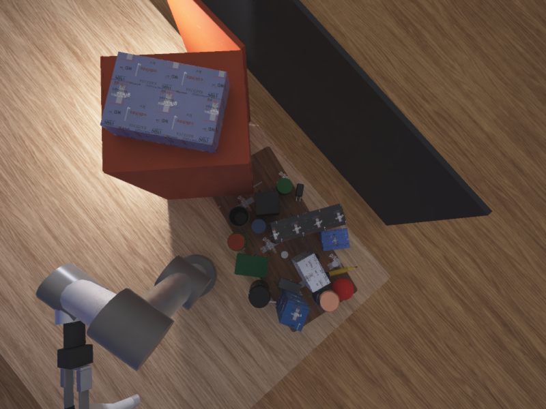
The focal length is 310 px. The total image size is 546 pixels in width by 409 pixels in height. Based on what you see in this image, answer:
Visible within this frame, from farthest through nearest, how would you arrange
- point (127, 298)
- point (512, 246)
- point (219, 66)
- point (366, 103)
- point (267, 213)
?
point (512, 246), point (366, 103), point (267, 213), point (219, 66), point (127, 298)

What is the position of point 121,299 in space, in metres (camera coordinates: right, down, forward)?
(-0.290, 0.182, 0.590)

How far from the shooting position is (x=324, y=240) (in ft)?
3.488

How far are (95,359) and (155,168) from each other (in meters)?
0.771

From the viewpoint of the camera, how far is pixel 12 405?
5.145 feet

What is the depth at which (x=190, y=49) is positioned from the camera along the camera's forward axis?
996 millimetres

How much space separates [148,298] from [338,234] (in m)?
0.648

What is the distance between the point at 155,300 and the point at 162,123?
0.373m

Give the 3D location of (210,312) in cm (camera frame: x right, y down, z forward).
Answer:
(-21.2, 36.7, 104.6)

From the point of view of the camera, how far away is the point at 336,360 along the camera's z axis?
1.662 m

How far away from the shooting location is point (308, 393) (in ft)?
5.374

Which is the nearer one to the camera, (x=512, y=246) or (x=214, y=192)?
(x=214, y=192)

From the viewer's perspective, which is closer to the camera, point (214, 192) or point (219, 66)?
point (219, 66)

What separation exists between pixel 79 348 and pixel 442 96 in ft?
6.926

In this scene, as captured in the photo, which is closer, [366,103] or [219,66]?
[219,66]

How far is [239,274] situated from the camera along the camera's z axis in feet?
3.412

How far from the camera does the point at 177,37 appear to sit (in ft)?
3.771

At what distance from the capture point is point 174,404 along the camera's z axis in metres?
1.010

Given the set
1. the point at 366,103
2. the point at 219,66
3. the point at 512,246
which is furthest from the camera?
the point at 512,246

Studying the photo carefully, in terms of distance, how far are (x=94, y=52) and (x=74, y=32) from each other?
0.109 metres

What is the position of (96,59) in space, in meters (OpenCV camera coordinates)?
(-0.644, -0.529, 1.126)

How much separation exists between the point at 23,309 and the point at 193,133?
932 millimetres

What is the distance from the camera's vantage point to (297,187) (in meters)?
1.087
